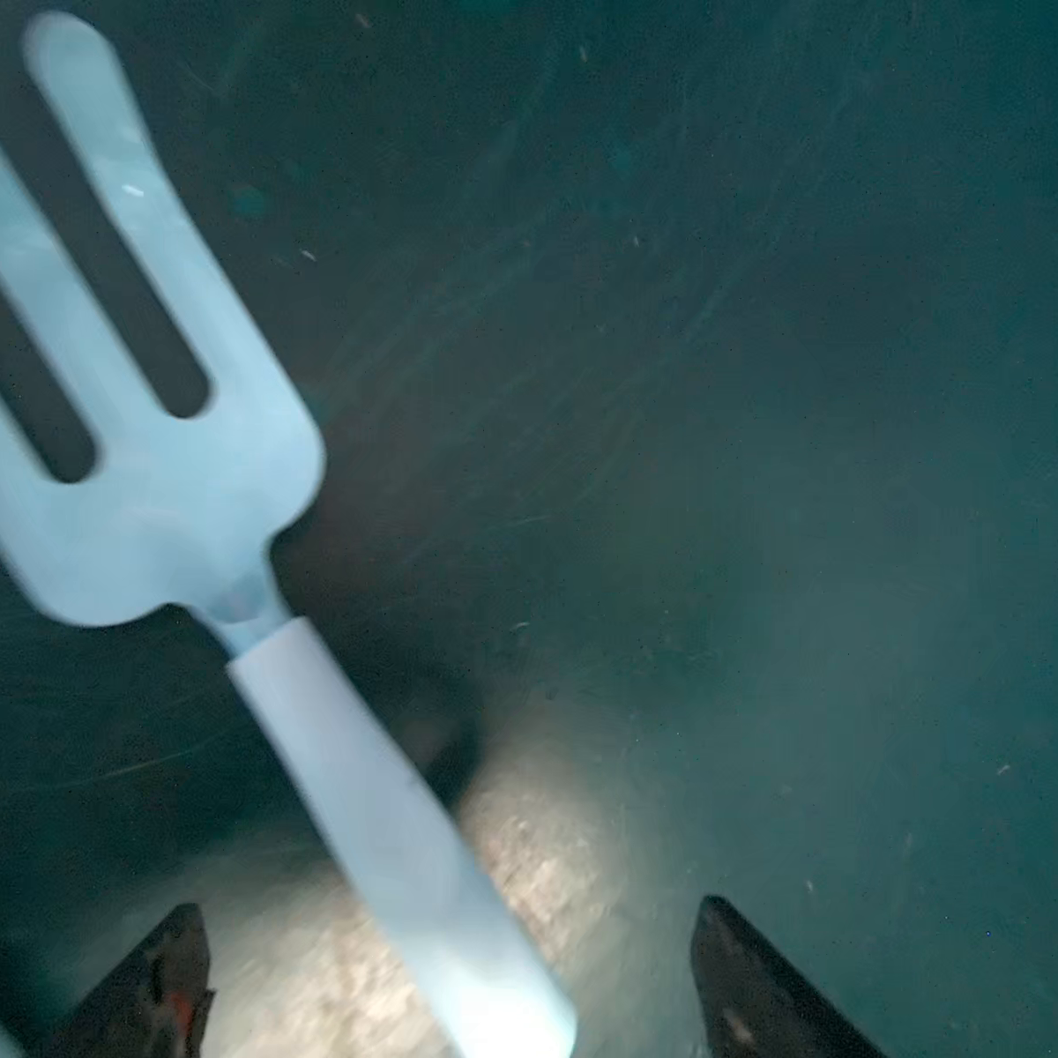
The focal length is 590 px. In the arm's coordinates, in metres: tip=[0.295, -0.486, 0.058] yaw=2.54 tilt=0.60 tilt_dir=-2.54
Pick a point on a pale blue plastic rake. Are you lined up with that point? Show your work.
Pale blue plastic rake: at (162, 513)
Spot straight below the gripper: (425, 831)
Offset right in the image ≈ -0.054 m
Offset up in the image ≈ 0.060 m
Image right, in the arm's axes = (cos(yaw), sin(yaw)) = (cos(2.54), sin(2.54)) = (-0.824, 0.566)
Image up, in the arm's axes = (-sin(yaw), cos(yaw)) = (-0.566, -0.824)
Move = offset right * image right + offset up * image up = -0.054 * (-0.824, 0.566) + 0.060 * (-0.566, -0.824) = (0.011, -0.080) m
New position = tip + move = (0.295, -0.486) + (0.011, -0.080) = (0.306, -0.566) m
Distance to move = sqrt(0.011^2 + (-0.080)^2) = 0.081 m
Lined up (within 0.02 m)? 0.081 >= 0.02, so no
